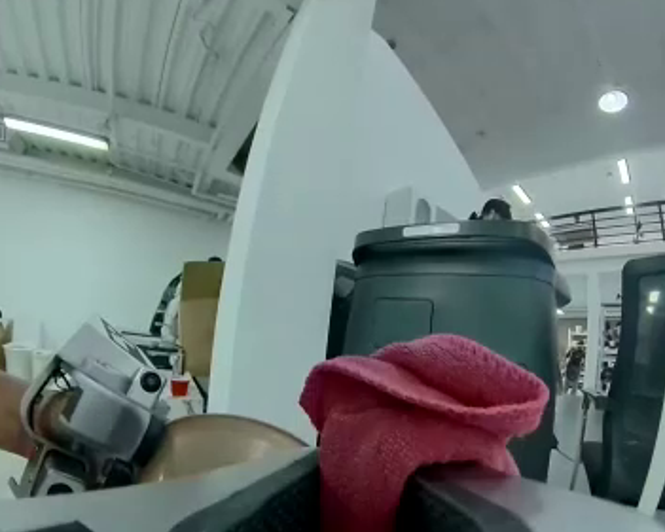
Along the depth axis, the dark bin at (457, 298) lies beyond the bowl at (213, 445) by 49 centimetres.
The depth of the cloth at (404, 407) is 8 centimetres.
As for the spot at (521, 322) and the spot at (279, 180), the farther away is the spot at (279, 180).
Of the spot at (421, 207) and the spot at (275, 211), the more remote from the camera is the spot at (421, 207).
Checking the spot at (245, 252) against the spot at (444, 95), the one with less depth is the spot at (245, 252).
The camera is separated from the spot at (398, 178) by 227 centimetres.
